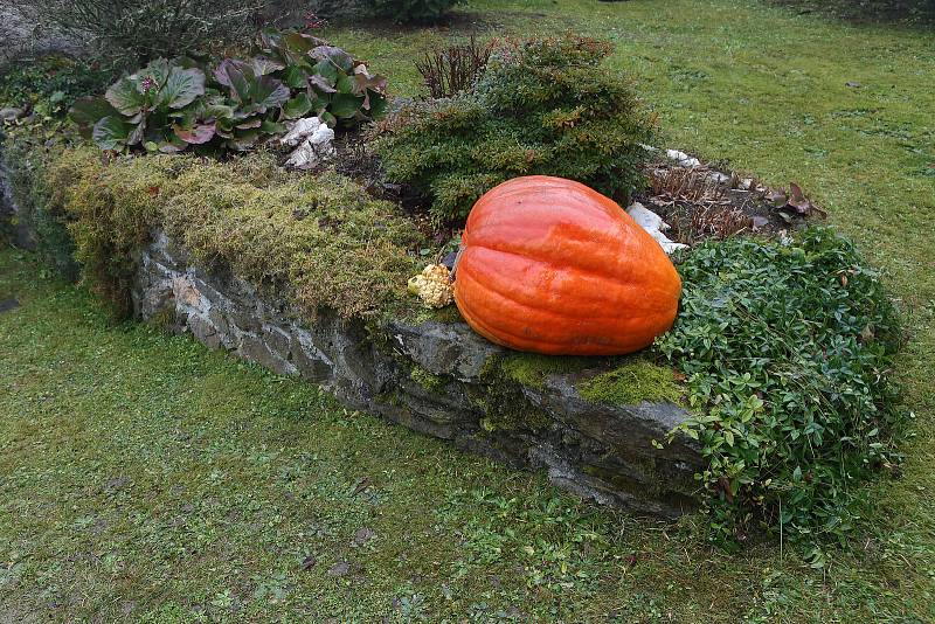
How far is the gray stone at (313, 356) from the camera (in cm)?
389.1
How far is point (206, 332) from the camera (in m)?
4.516
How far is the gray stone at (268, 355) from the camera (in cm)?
417.2
